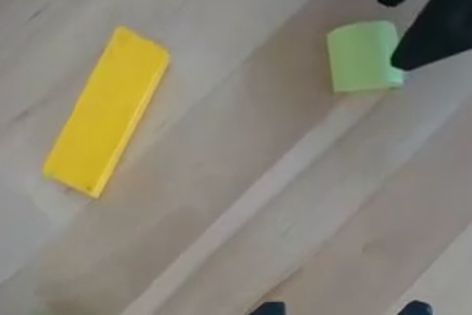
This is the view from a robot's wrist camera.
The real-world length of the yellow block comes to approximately 7.5 cm.
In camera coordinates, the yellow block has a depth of 23.9 cm.
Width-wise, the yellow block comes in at 2.7 cm.
